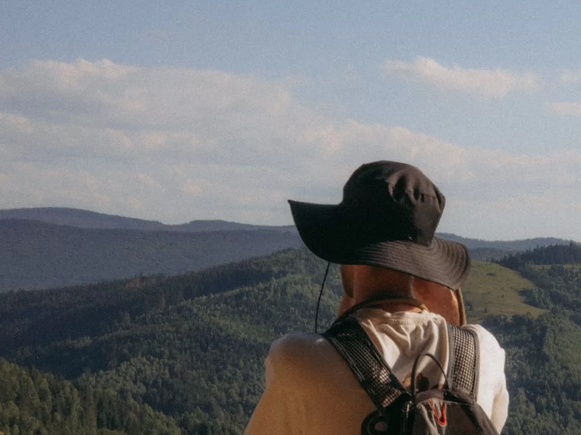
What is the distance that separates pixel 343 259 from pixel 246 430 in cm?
72

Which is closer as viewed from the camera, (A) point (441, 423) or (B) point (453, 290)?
(A) point (441, 423)

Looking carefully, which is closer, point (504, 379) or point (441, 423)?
point (441, 423)

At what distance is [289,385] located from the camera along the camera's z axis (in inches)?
120

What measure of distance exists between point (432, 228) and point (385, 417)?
0.79 metres

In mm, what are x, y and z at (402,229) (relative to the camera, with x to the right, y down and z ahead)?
(417, 45, 3246)

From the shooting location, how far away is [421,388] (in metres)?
3.04

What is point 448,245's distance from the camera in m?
3.61

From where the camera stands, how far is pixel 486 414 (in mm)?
3162

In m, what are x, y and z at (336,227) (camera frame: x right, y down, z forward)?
(0.17, 0.04, 3.28)

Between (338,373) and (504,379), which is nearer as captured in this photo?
(338,373)

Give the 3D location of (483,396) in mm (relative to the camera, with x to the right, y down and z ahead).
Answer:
(726, 673, 3224)

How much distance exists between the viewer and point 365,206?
3253 millimetres

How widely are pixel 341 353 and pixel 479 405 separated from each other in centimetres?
55

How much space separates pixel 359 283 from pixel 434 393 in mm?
584

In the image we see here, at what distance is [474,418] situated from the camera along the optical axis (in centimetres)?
293

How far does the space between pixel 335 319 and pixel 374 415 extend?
459 millimetres

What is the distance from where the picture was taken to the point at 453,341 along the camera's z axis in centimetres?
313

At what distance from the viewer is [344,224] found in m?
3.27

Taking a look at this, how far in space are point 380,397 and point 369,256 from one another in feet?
1.72

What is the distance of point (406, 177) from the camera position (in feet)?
10.7
